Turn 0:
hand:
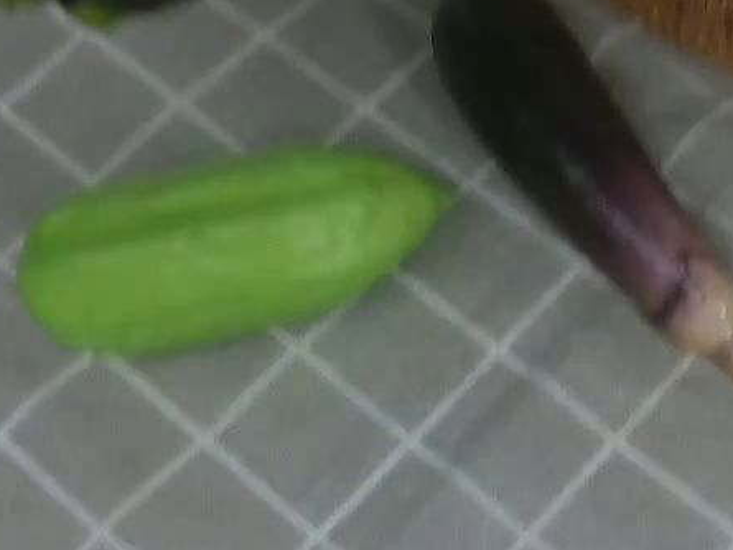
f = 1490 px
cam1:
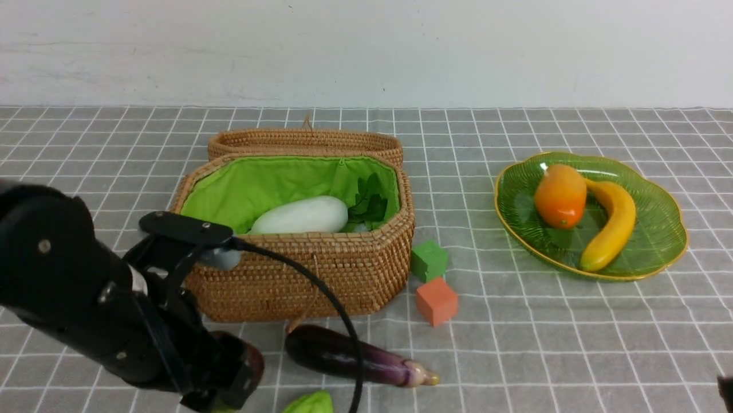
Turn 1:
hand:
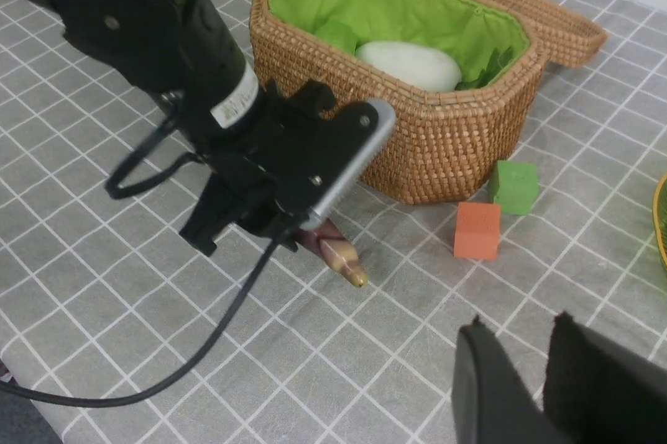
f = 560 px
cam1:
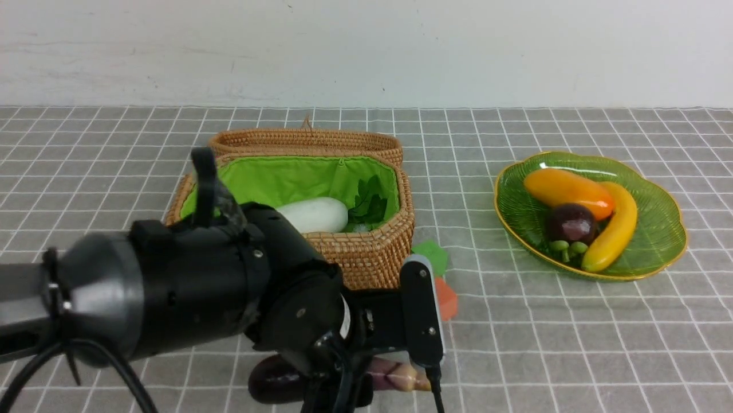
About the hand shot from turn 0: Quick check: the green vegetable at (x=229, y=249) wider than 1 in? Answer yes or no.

Yes

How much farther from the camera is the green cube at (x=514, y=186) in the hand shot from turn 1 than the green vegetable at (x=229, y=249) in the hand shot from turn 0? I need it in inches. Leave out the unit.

3.0

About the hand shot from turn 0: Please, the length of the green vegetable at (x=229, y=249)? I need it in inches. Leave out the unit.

5.1

